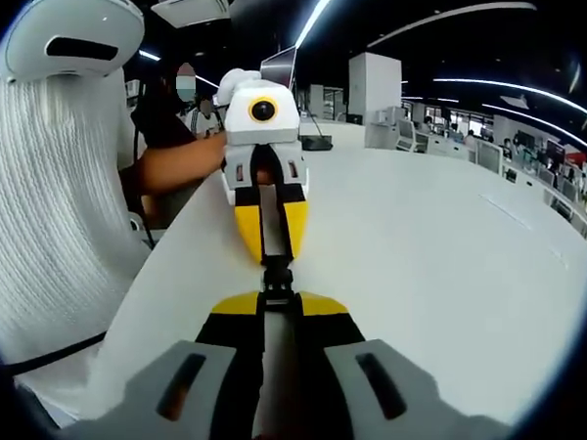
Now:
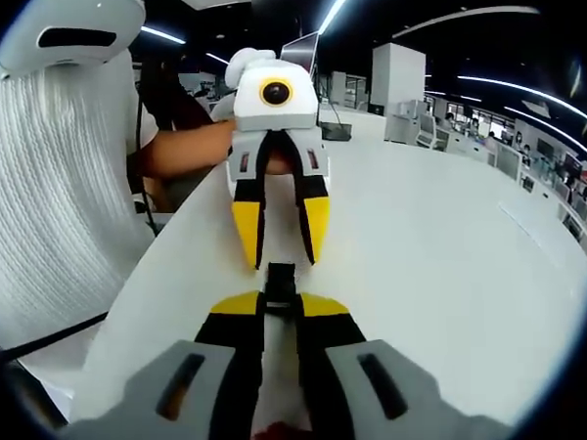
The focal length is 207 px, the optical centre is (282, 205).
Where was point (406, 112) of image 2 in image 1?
[384, 120]
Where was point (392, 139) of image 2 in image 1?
[373, 146]
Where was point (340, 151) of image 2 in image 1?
[323, 159]
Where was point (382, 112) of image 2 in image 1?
[360, 122]
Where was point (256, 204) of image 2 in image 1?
[256, 207]
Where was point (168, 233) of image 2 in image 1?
[168, 240]
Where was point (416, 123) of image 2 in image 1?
[395, 129]
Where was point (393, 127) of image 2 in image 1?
[373, 135]
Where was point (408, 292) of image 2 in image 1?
[403, 275]
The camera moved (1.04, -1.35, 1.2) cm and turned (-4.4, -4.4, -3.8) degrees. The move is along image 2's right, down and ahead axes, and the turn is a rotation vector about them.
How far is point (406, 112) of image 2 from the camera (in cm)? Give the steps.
Match in image 1: (384, 120)
Lens distortion: too large to triangulate
Estimated depth ≈ 346.3 cm
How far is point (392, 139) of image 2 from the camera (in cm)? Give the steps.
Match in image 1: (373, 146)
Lens distortion: too large to triangulate
Estimated depth ≈ 389.5 cm
